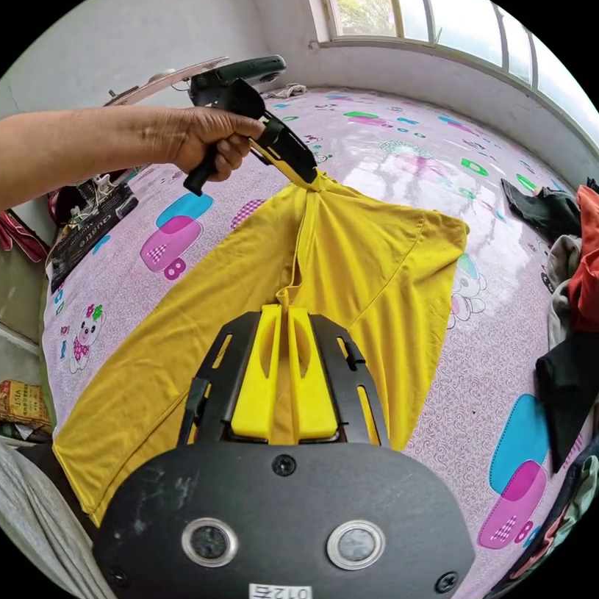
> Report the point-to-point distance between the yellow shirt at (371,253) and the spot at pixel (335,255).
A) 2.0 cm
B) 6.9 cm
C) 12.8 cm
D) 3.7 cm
B
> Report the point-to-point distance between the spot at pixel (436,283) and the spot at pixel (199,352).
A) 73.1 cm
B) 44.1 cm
B
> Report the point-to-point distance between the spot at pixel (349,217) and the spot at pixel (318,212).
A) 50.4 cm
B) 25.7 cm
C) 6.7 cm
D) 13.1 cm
C
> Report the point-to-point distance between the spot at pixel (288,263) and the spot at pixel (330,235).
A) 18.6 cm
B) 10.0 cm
B
